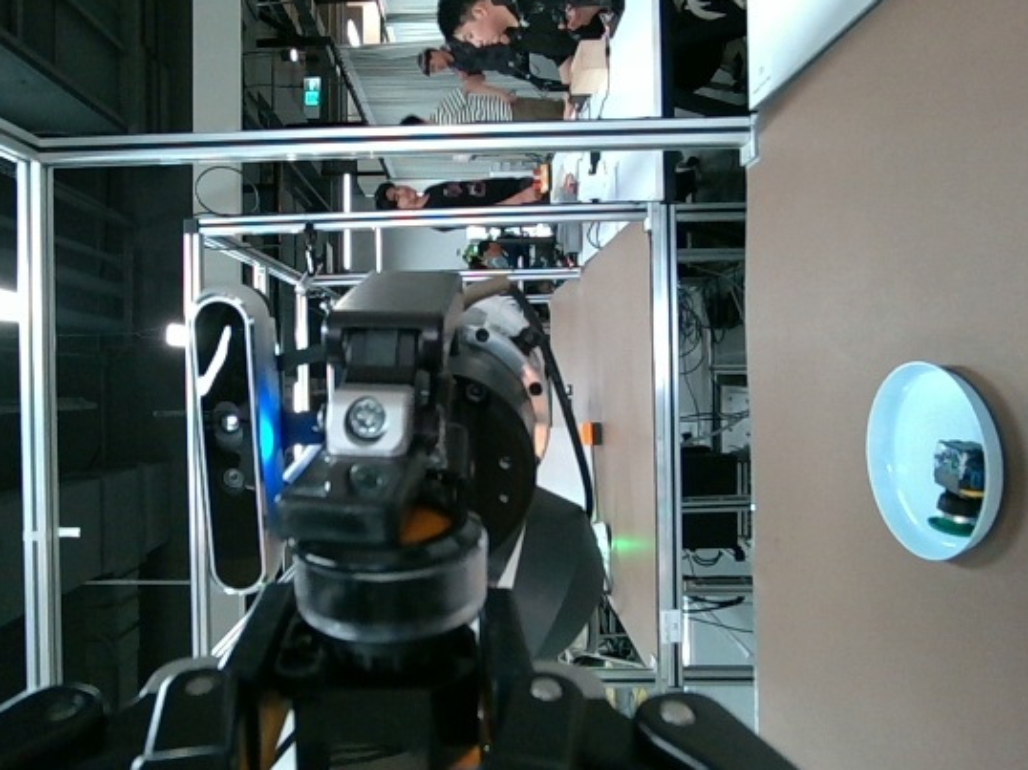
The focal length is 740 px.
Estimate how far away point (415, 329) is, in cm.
14.3
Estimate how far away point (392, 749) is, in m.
0.12
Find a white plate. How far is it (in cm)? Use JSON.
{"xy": [923, 406], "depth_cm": 70.2}
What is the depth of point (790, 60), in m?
1.01
